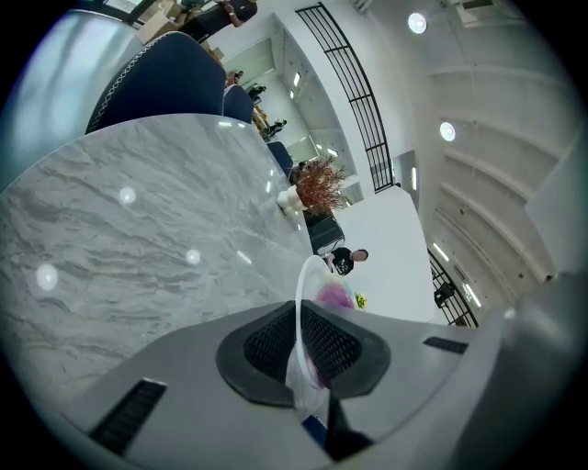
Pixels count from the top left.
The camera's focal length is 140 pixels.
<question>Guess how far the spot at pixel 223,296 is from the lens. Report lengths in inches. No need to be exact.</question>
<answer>Somewhere near 6 in.</answer>
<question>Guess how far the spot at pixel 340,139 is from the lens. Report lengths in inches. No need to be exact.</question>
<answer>Somewhere near 147 in.</answer>
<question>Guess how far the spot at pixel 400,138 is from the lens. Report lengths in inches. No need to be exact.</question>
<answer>Somewhere near 133 in.</answer>
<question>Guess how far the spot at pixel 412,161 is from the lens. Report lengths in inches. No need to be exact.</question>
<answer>Somewhere near 158 in.</answer>
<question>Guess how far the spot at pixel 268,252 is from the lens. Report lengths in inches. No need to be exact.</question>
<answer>Somewhere near 12 in.</answer>
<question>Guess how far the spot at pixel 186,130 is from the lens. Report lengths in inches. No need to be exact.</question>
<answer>Somewhere near 7 in.</answer>
